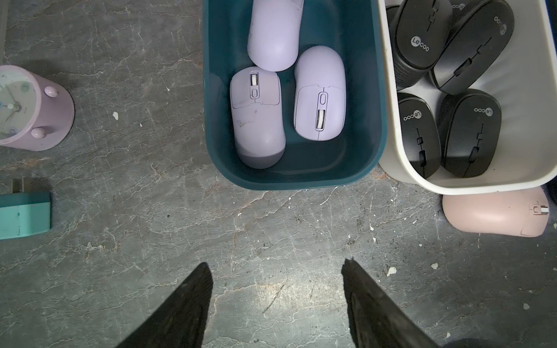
gripper-frame in-plane fingertip move to the black mice at <482, 28> (cm; count right and up as positive): 20.5, 11.6
gripper-frame in-plane fingertip move to the teal bin at <339, 23> (cm; positive means right and up): 7.7, 12.7
gripper-frame in-plane fingertip move to the pink alarm clock at <49, 102> (cm; use signs: + is right and up): -25.3, 5.0
forward distance from the gripper tips along the approach axis to the teal bin at <339, 23> (cm): 23.1
gripper advance to level with the pink alarm clock at <49, 102> (cm): 16.0
the pink mouse at <494, 212> distance (gripper tips) (cm): 24.9
